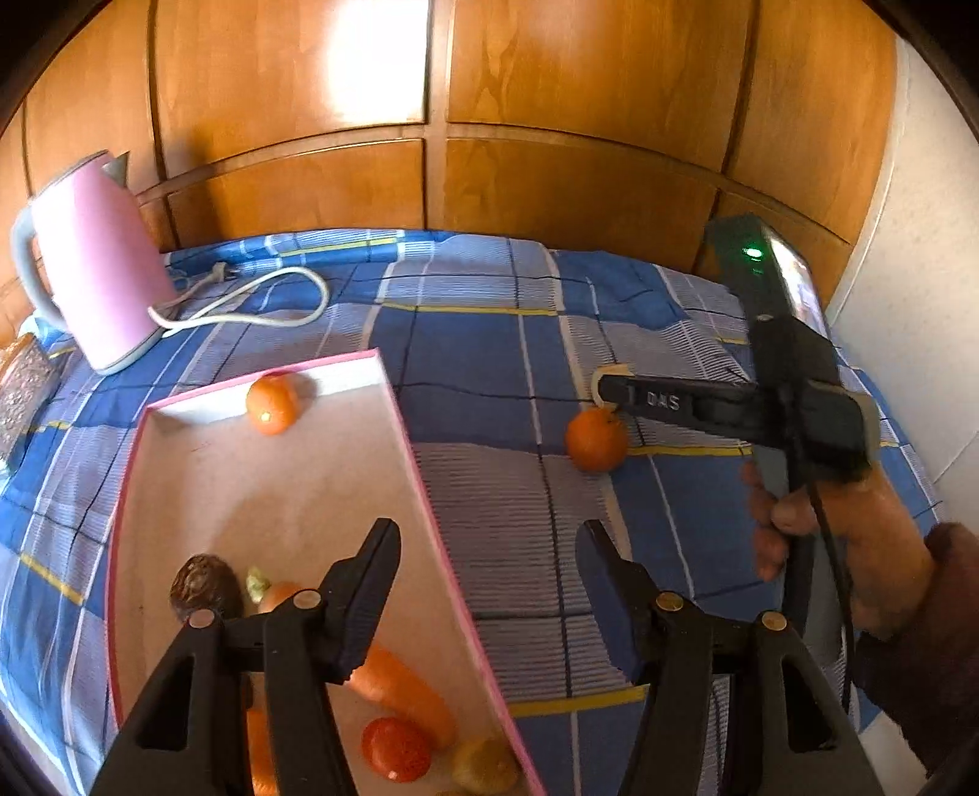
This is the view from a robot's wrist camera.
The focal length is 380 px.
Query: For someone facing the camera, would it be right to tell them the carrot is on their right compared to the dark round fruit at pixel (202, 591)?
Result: no
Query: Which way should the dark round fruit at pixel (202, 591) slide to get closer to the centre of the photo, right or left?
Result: right
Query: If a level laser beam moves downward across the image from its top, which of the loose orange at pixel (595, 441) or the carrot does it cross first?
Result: the loose orange
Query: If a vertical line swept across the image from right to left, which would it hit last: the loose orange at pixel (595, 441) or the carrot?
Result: the carrot
